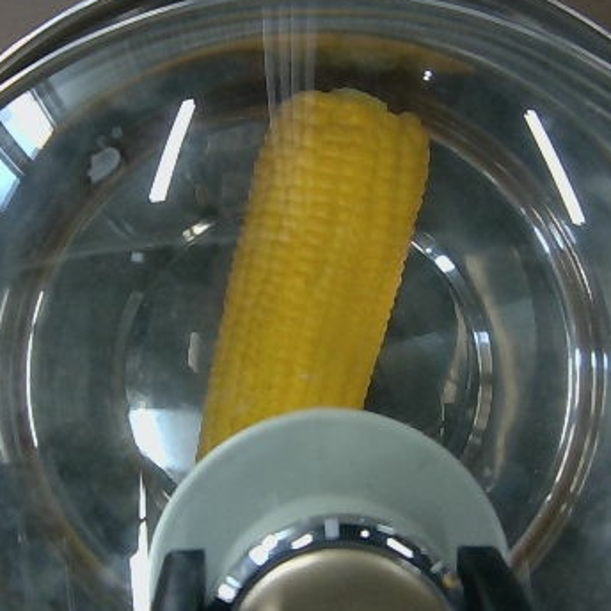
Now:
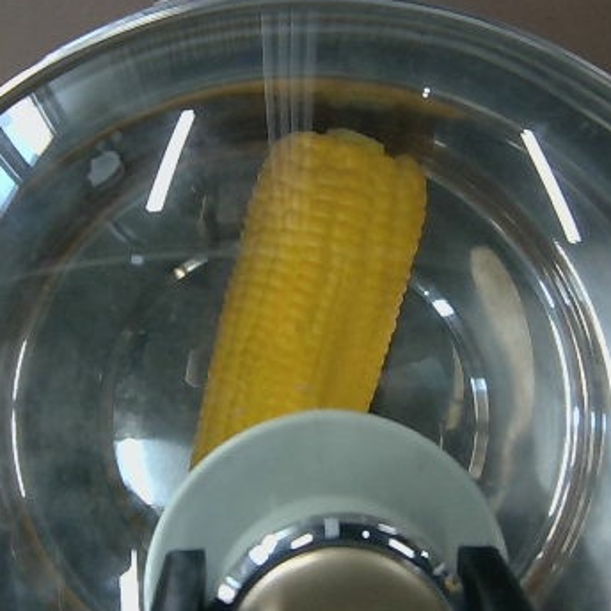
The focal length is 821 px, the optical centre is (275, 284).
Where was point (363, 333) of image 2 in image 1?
[365, 302]
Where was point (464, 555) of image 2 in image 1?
on the gripper
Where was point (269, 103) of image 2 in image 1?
[270, 77]
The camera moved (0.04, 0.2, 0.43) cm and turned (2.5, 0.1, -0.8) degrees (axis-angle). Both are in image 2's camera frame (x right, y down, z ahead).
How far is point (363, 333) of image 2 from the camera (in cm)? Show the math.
Match in image 1: (365, 302)
Lens distortion: small
With the camera's turn undone = (365, 302) rotated by (-2.5, -0.1, 0.8) degrees = (363, 339)
Shift in y = 339 − 333 = 6 px, too small to triangulate
Depth by eye ≈ 23.2 cm
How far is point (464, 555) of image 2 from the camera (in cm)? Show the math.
Match in image 1: it moves with the camera, so can't triangulate
Depth by eye ≈ 14.7 cm
